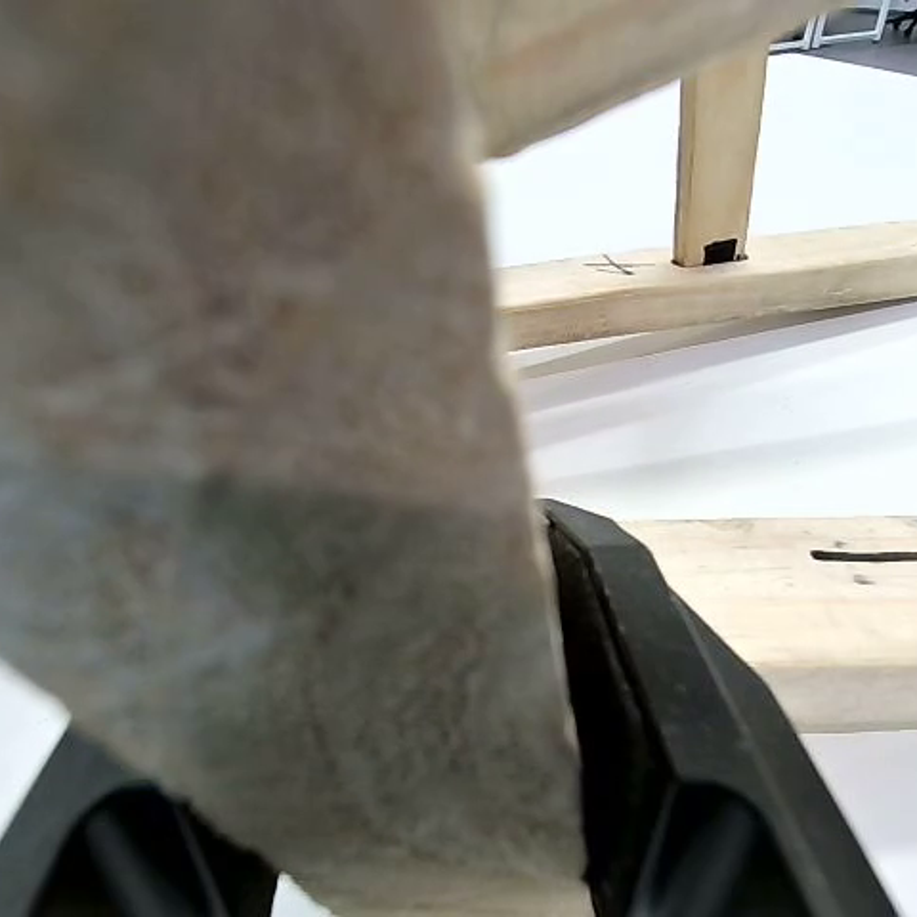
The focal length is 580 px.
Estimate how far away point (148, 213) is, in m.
0.037
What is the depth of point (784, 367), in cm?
21.2
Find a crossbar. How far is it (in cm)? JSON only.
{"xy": [723, 132], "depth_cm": 20.9}
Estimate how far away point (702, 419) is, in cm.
19.8
